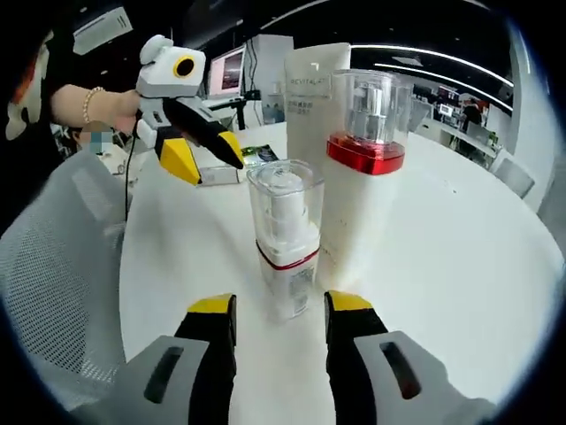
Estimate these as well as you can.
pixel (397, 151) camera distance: 77 mm
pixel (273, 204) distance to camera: 70 mm
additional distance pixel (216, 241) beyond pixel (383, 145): 143 mm
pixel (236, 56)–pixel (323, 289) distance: 878 mm
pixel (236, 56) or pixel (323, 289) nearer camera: Pixel (323, 289)
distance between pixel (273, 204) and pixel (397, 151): 68 mm
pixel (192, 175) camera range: 141 mm
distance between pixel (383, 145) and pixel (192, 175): 138 mm
